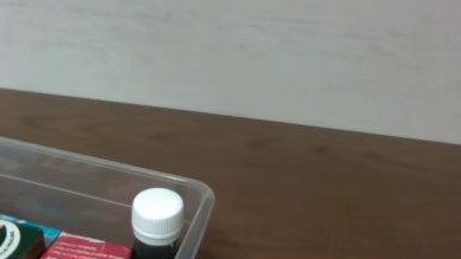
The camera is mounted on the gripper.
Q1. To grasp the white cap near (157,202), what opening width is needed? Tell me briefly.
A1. 1.1 in, roughly.

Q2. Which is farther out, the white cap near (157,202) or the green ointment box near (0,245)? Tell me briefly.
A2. Probably the green ointment box.

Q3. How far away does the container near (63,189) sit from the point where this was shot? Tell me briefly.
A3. The container near (63,189) sits about 12.2 in away.

